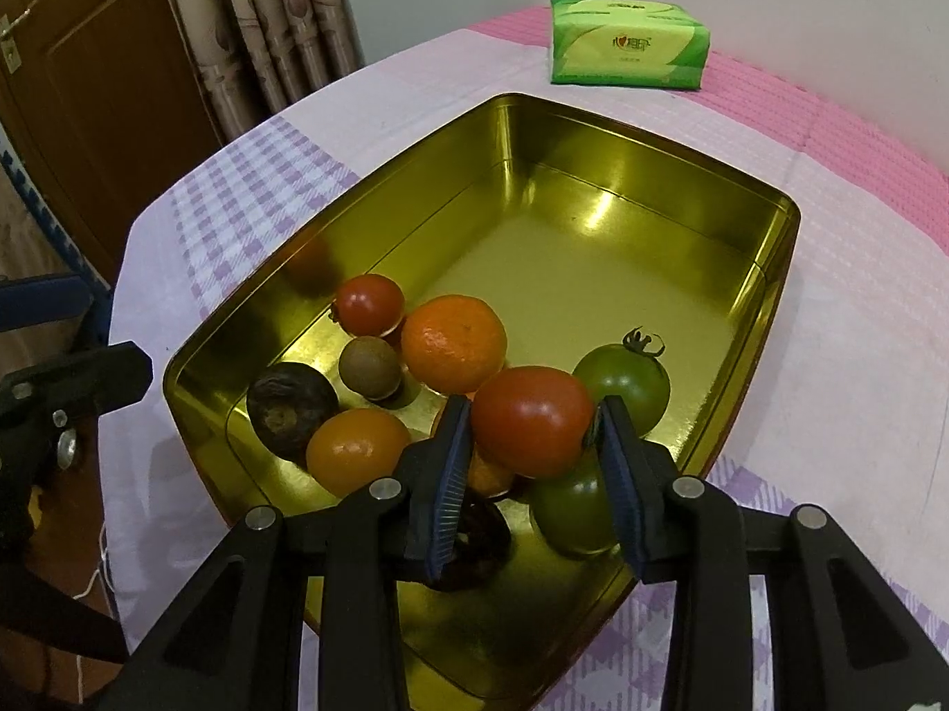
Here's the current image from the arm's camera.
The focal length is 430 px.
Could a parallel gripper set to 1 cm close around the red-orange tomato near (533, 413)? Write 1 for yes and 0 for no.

0

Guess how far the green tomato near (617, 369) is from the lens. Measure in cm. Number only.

13.9

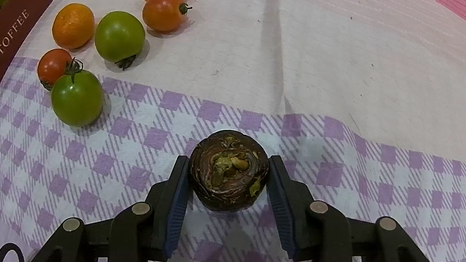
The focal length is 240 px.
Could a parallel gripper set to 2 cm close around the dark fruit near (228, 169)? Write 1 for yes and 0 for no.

0

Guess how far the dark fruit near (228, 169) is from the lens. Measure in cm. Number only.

10.1

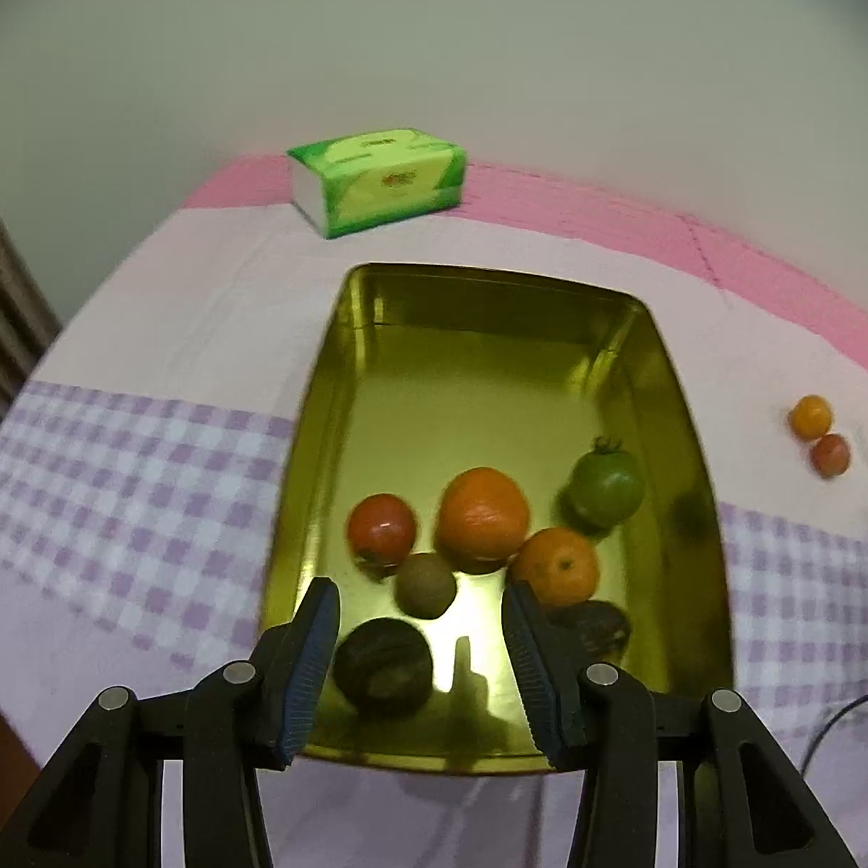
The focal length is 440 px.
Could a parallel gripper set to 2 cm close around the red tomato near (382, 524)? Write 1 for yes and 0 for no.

0

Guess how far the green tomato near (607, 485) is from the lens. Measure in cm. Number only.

18.2

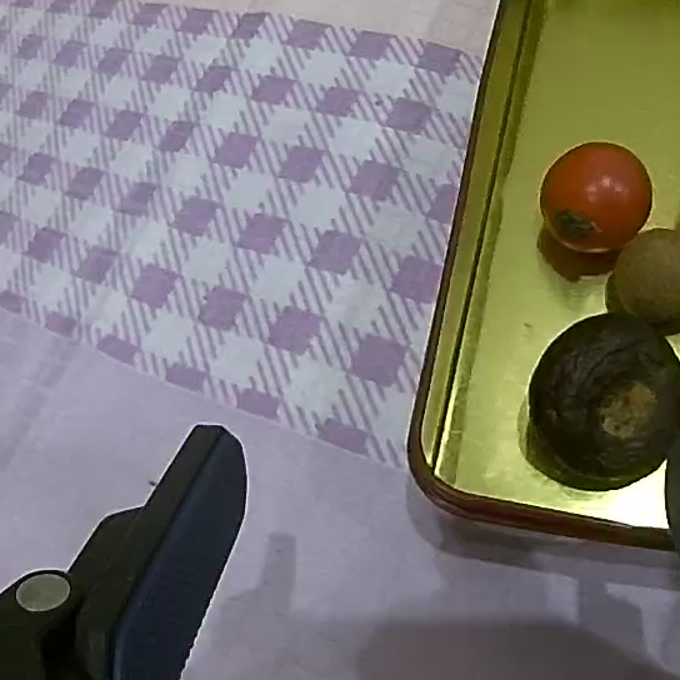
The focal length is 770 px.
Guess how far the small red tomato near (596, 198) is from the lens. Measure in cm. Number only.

19.6

